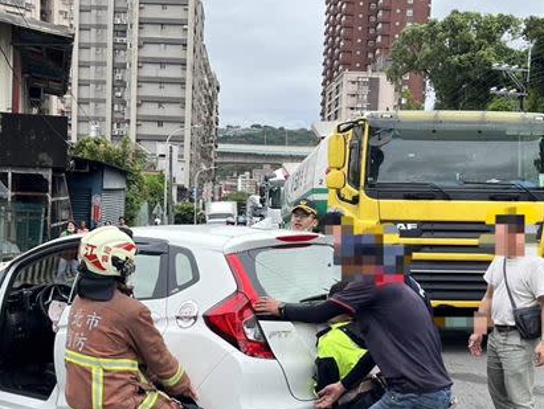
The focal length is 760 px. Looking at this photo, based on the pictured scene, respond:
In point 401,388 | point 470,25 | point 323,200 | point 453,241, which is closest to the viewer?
point 401,388

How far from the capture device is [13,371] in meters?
5.58

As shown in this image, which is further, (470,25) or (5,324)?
(470,25)

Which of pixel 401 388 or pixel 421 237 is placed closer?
pixel 401 388

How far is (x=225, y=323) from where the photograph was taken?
4.17 meters

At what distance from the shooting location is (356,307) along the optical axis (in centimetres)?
371

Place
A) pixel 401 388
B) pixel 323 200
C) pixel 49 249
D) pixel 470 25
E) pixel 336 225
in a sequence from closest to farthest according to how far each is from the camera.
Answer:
1. pixel 401 388
2. pixel 336 225
3. pixel 49 249
4. pixel 323 200
5. pixel 470 25

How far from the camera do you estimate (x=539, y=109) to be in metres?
41.6

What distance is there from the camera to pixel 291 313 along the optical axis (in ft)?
13.5

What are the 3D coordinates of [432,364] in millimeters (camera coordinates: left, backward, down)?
(-767, -3655, 770)

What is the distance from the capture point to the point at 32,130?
1920 centimetres

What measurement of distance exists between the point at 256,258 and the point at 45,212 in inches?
608

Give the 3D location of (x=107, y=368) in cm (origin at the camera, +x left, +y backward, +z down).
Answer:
(86, -393, 86)

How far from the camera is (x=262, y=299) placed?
4.22m

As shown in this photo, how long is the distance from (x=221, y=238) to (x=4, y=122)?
632 inches

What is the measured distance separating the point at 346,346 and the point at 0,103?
17499 mm

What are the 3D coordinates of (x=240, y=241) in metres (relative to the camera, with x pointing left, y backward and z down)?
(0.19, -4.50, 0.22)

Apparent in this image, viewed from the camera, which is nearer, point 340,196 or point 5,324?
point 5,324

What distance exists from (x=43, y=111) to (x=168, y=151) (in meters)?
5.16

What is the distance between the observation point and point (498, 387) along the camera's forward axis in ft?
17.6

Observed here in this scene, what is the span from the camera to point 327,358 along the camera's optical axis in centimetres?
426

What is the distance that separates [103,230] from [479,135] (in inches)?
251

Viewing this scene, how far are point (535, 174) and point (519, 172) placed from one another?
184mm
